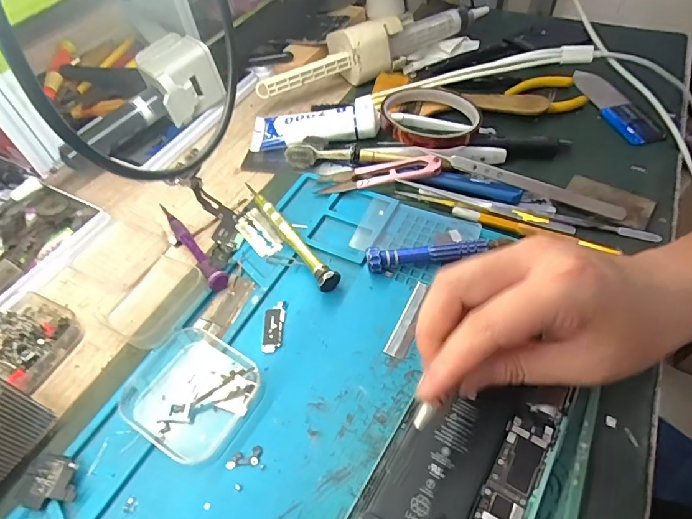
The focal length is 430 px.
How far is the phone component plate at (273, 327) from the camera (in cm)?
27.5
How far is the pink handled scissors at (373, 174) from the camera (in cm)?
34.4
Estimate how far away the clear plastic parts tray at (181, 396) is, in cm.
24.7
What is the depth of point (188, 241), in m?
0.315
